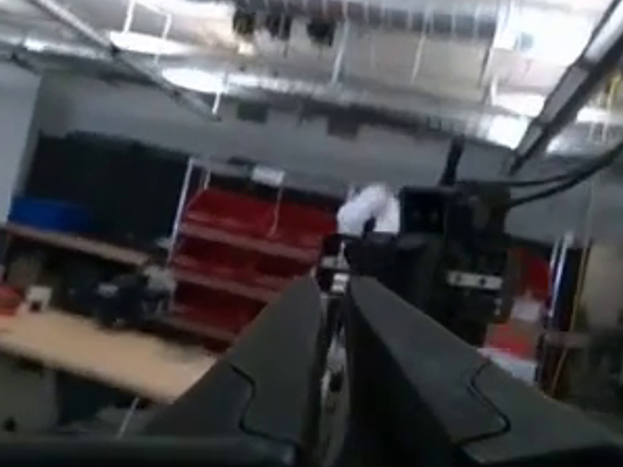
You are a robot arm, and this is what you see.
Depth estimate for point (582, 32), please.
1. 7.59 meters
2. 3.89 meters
2. 3.89 meters
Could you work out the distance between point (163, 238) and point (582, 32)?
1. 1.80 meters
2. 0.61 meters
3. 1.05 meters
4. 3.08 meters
4. 3.08 meters
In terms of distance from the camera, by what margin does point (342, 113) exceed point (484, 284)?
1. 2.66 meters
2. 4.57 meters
2. 4.57 meters
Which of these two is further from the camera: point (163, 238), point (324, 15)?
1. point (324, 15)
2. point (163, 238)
2. point (163, 238)
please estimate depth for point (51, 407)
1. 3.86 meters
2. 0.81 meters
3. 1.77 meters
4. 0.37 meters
1. 3.86 meters
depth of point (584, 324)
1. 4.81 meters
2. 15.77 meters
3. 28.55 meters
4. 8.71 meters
1. 4.81 meters
